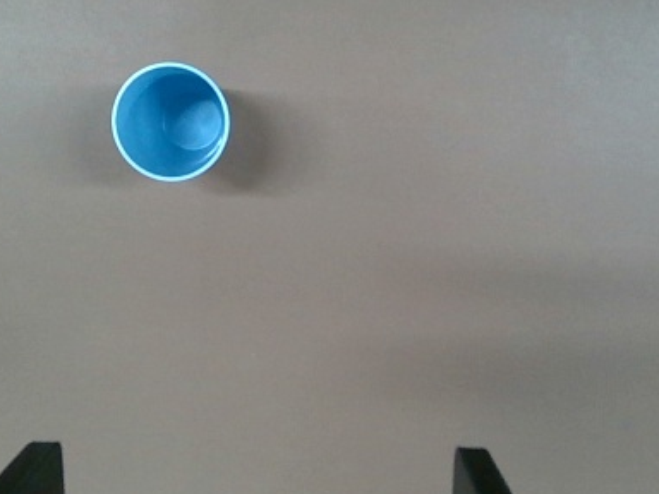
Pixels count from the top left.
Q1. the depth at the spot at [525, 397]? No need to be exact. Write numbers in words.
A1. sixty centimetres

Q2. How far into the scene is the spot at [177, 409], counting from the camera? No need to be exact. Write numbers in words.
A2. fifty-nine centimetres

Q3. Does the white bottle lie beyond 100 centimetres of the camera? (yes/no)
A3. not in this picture

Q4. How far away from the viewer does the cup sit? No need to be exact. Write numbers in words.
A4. fifty-four centimetres

